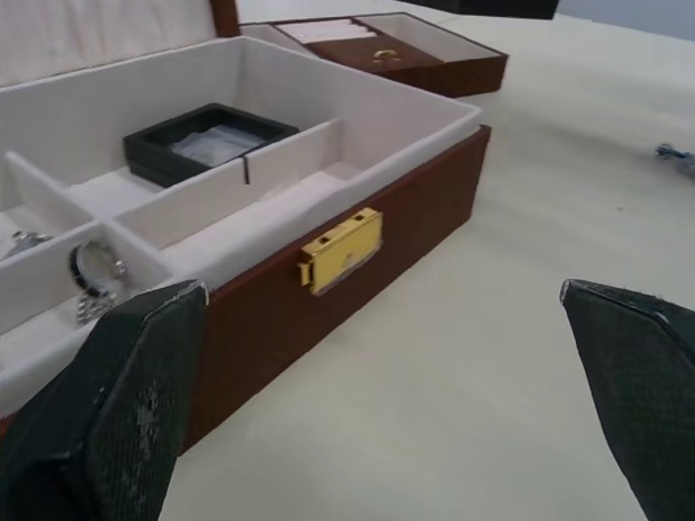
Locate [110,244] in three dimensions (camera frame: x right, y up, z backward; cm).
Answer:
(-9.0, 0.6, -19.5)

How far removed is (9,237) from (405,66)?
0.893 feet

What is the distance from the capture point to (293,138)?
261 mm

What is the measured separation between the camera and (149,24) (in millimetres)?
282

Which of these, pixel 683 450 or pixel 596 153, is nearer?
pixel 683 450

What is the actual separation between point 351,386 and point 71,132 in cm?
18.6

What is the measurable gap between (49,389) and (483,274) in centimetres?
19.6

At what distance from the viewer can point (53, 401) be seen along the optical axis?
2.40 inches

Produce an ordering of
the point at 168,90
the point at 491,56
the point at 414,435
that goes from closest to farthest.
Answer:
1. the point at 414,435
2. the point at 168,90
3. the point at 491,56

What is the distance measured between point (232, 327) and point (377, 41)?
334 mm

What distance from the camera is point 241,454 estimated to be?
15.7 centimetres

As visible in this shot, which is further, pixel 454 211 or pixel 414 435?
pixel 454 211

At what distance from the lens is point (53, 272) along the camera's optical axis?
0.185 metres

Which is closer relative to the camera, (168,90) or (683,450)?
(683,450)

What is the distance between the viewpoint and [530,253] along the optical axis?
24.7cm

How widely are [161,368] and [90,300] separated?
12.5 centimetres

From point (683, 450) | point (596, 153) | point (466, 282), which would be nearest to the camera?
point (683, 450)

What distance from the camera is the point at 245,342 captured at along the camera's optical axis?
0.155 meters

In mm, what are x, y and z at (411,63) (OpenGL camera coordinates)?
(46, 143, -372)

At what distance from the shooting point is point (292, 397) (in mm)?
174

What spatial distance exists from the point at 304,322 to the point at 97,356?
0.112 m

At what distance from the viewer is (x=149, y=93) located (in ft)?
0.893

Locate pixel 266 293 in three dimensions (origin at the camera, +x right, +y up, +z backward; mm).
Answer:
(-24, -10, -153)
